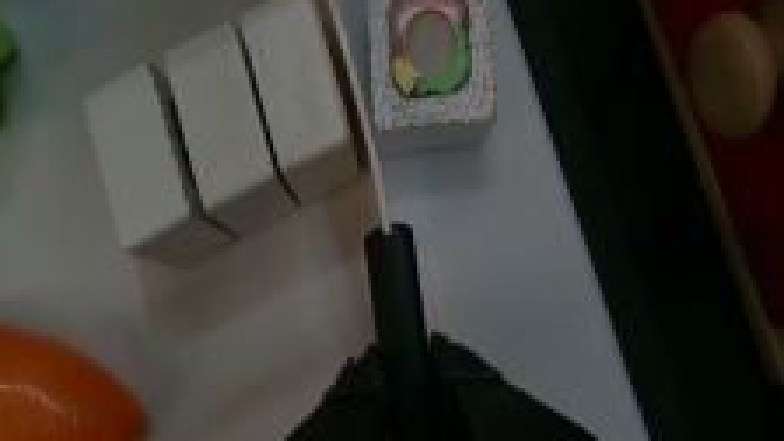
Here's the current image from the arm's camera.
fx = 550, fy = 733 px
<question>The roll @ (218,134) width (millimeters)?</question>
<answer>22 millimeters.</answer>
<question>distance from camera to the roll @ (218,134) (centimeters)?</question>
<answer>16 centimeters.</answer>
